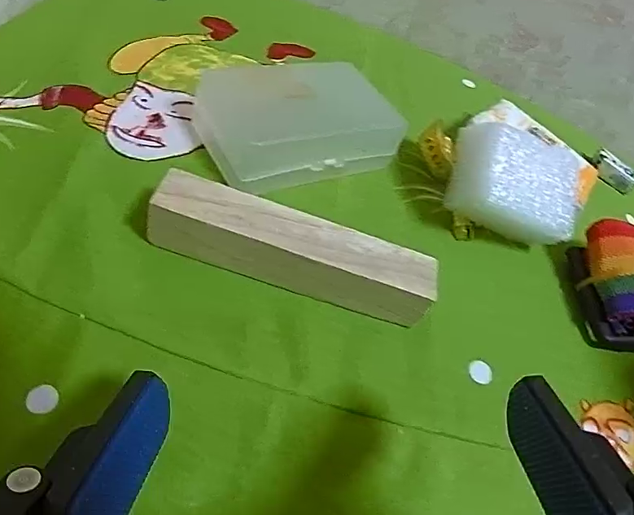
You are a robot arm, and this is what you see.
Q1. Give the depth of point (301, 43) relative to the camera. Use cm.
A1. 28.5 cm

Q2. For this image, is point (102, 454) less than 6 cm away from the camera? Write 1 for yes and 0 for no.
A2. 0

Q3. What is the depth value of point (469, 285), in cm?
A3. 19.8 cm

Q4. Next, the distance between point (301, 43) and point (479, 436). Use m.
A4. 0.241 m

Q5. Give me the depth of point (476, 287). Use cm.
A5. 19.8 cm

